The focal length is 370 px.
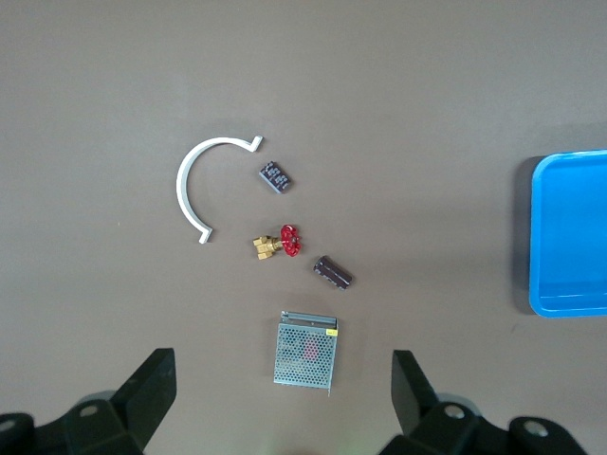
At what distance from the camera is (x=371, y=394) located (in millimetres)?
663

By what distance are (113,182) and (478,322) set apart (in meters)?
0.671

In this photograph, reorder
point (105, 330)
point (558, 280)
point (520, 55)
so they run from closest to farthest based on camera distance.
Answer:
point (520, 55)
point (558, 280)
point (105, 330)

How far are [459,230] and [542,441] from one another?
0.555 metres

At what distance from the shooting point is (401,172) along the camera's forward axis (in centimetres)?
59.7

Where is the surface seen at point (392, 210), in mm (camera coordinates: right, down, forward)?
(141, -34, 608)

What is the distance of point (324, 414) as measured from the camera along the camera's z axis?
0.675 metres

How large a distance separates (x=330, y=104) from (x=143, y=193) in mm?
346

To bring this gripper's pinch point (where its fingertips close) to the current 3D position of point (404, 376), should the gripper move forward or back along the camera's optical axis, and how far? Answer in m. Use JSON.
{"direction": "back", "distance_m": 0.034}

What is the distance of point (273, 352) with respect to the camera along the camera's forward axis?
65.9cm

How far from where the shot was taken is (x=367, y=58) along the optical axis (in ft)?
1.871

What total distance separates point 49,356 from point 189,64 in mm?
588

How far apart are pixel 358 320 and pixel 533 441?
56.1 cm

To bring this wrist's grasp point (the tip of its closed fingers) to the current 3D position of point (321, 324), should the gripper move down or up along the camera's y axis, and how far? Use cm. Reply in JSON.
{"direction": "down", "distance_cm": 9.5}

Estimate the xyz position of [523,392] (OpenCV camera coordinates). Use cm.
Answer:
(38.6, 28.8, 64.9)

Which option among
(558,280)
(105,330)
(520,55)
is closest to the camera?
(520,55)

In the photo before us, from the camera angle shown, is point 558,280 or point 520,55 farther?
point 558,280

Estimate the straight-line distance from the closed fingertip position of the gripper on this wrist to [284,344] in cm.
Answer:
46.7

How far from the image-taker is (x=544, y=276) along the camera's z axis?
610 millimetres

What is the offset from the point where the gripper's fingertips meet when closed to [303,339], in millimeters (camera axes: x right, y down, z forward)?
(6, 118, 447)

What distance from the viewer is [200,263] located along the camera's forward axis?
0.638m

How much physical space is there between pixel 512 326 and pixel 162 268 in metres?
0.616

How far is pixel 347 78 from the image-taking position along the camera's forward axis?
57.6cm

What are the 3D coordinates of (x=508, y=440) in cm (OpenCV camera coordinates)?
(5.5, 5.6, 9.8)

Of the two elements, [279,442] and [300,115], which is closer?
[300,115]

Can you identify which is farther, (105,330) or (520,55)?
(105,330)

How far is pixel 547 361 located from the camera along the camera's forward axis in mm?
638
